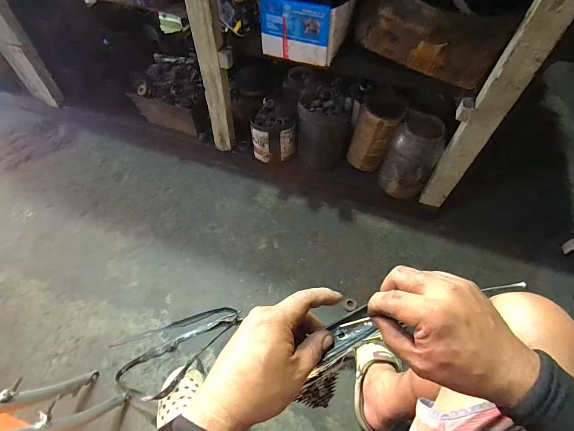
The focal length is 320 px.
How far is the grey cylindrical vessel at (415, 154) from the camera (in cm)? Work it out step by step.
Opposite edges: (434, 115), (393, 197)
Actual span ≈ 27.7 cm
Span in the image = √((434 − 393)² + (197 − 115)²) = 92 px
Depth = focal length × actual span ÷ span in the image = 320 × 27.7 ÷ 92 = 96.3 cm
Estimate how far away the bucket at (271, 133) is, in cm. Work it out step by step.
Opposite edges: (270, 95), (270, 163)
Actual span ≈ 22.8 cm
Span in the image = 163 − 95 = 68 px
Depth = focal length × actual span ÷ span in the image = 320 × 22.8 ÷ 68 = 107.3 cm
